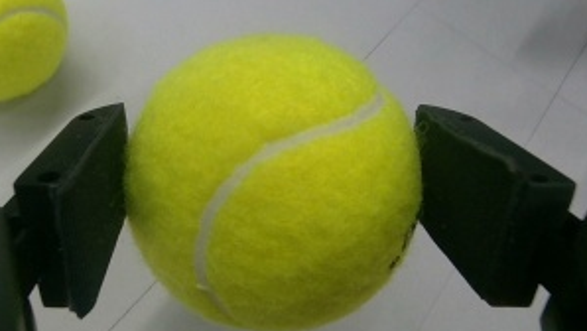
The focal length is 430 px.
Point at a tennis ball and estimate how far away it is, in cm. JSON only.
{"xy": [274, 180], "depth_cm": 7.8}
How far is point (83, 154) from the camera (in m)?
0.082
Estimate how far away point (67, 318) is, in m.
0.156
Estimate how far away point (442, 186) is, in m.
0.096
